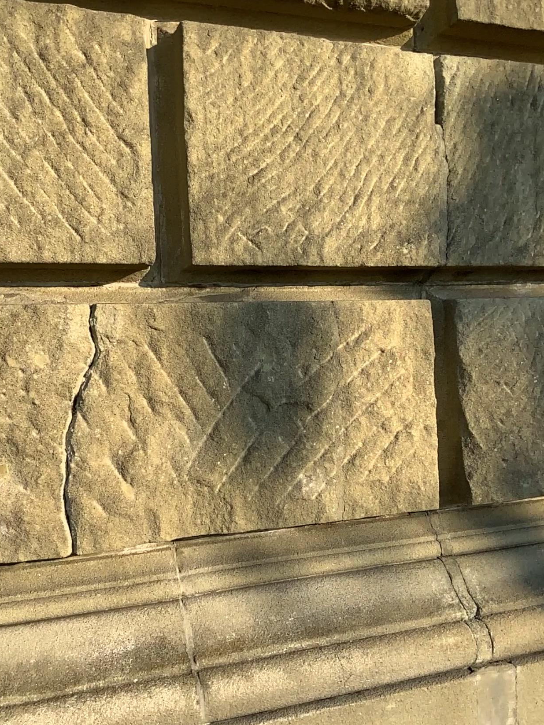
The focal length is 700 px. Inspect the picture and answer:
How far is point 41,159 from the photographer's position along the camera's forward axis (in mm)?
1188

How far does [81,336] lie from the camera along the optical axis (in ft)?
3.99

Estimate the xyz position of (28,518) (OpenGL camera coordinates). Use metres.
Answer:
(-0.42, -0.27, -1.19)

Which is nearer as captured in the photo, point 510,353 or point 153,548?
point 153,548

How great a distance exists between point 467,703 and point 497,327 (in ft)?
2.54

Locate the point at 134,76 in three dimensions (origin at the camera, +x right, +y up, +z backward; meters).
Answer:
(-0.25, 0.51, -1.26)

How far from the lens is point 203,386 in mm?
1298

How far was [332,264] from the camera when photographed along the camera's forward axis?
1.40m

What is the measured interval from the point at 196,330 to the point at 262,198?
0.93 feet

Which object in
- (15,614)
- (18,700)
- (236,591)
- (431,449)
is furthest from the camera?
(431,449)

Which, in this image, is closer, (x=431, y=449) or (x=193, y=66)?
(x=193, y=66)

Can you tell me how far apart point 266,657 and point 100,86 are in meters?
1.06

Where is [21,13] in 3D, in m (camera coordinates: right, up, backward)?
(-0.43, 0.59, -1.19)

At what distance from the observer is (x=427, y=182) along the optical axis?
4.82 ft

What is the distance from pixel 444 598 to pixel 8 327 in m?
1.01

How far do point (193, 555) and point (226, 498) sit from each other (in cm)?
15

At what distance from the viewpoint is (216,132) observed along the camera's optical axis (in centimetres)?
131

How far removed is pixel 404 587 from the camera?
146cm

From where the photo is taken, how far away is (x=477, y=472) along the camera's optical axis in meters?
1.52

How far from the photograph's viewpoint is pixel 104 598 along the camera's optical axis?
1.29m

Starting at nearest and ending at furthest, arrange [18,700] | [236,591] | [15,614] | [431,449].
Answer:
[18,700] < [15,614] < [236,591] < [431,449]

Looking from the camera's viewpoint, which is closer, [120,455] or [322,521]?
[120,455]

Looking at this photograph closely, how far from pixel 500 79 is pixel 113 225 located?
2.95ft
